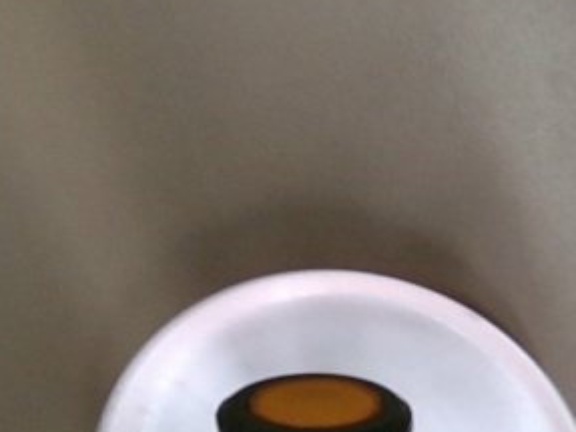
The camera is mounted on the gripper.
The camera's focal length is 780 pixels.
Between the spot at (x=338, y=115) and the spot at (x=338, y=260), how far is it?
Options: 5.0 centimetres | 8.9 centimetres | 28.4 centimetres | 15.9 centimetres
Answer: 5.0 centimetres
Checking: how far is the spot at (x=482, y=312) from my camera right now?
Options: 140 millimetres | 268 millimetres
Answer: 268 millimetres
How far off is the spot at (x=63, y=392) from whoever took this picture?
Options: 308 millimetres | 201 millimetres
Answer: 308 millimetres
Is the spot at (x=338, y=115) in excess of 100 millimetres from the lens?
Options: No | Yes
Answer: Yes
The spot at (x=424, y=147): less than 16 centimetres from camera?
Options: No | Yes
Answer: No
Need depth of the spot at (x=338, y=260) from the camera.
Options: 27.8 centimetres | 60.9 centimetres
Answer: 27.8 centimetres
